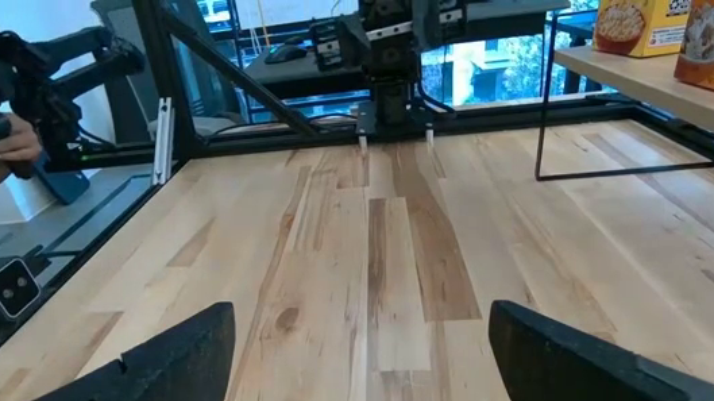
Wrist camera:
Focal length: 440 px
Along the tool axis, the yellow box at pixel (639, 24) sits beyond the tool tip by 31.1 cm.
To line the gripper up with the yellow box at pixel (639, 24), it should move 25.2 cm right and 9.9 cm up.
